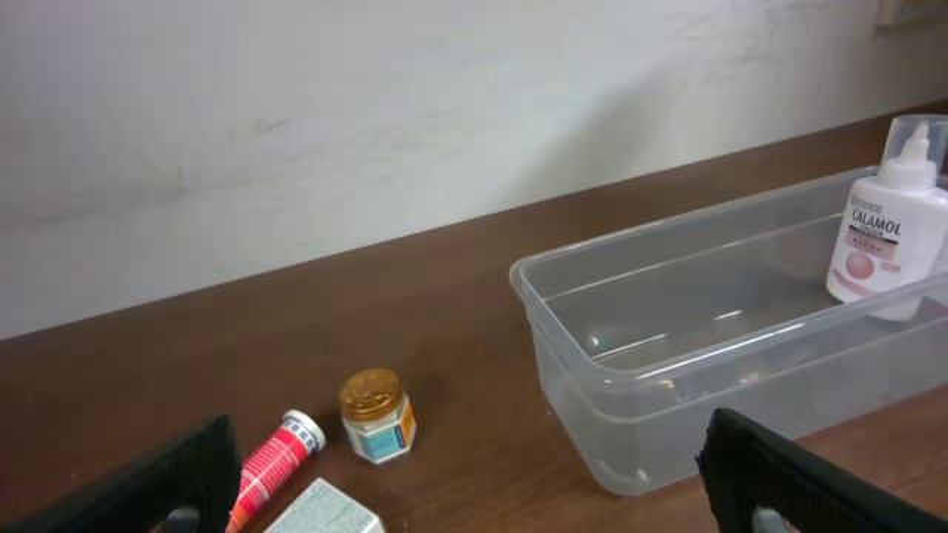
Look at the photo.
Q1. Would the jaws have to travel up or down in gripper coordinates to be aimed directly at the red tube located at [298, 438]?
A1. down

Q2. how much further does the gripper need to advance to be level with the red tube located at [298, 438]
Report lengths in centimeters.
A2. 15.7 cm

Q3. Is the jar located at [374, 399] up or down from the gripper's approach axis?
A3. down

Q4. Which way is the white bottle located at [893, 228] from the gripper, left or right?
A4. right

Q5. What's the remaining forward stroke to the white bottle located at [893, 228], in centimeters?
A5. 23.8 cm

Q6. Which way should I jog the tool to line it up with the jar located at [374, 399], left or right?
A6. left

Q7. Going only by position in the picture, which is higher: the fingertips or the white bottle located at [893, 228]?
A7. the white bottle located at [893, 228]

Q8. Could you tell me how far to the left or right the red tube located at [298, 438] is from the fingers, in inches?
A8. left: 4.5 in

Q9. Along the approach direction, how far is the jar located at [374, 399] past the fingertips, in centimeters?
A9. 15.8 cm

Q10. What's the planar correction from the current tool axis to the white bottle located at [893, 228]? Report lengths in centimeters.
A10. right: 28.9 cm and down: 4.8 cm

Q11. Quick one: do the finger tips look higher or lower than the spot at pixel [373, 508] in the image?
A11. higher

